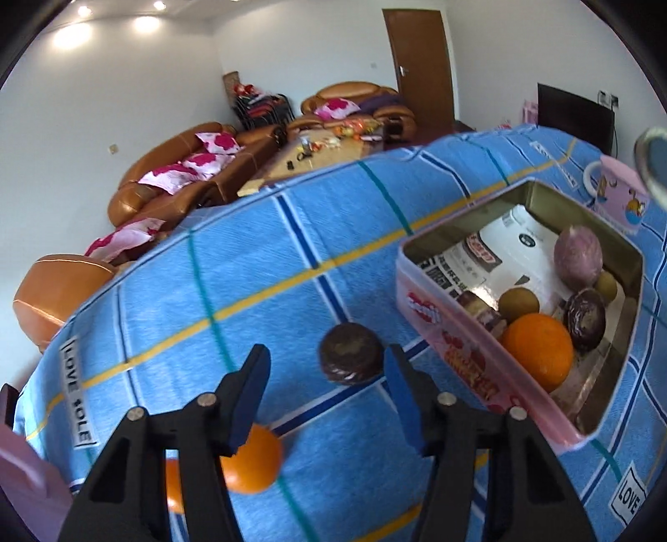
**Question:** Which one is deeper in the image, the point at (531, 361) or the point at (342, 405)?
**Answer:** the point at (342, 405)

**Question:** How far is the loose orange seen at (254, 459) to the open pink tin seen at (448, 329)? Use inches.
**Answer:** roughly 4.5 inches

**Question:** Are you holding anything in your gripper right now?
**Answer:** No, my gripper's fingers are open and don't appear to be holding anything.

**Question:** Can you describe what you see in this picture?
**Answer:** My open gripper is over a blue checked cloth with fruit and an open pink tin of more fruit on it, in a room with brown sofas and a wooden door in the background.

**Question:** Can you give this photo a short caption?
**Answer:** Gripper over fruit on blue cloth

